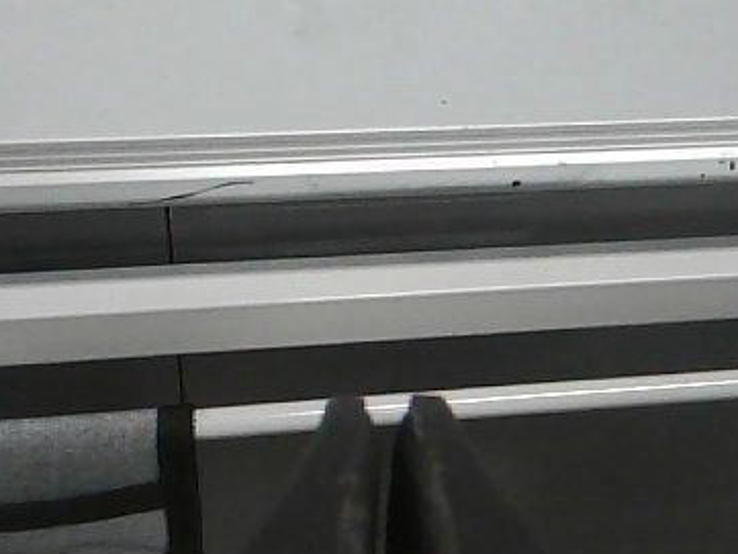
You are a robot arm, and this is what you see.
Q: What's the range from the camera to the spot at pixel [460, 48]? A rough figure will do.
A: 26 centimeters.
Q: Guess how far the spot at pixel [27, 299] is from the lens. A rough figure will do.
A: 29 centimeters.
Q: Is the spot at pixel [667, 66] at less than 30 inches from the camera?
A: Yes.
